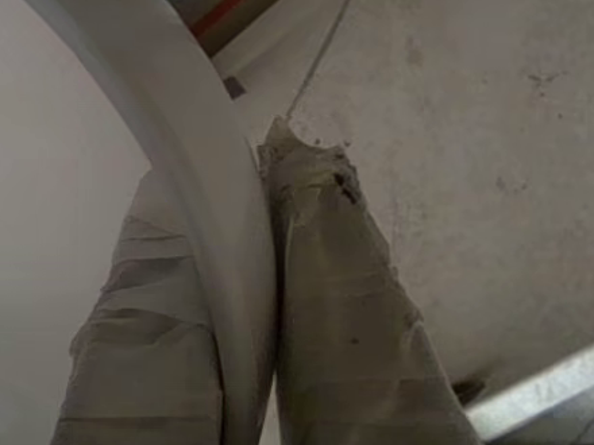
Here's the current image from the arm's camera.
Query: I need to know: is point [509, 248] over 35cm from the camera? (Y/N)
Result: Y
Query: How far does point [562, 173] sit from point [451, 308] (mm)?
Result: 143mm
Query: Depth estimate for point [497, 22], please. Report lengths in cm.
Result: 66.6cm
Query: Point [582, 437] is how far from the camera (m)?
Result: 0.760m
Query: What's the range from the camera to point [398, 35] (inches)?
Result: 27.0in
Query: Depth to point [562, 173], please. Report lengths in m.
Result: 0.689m
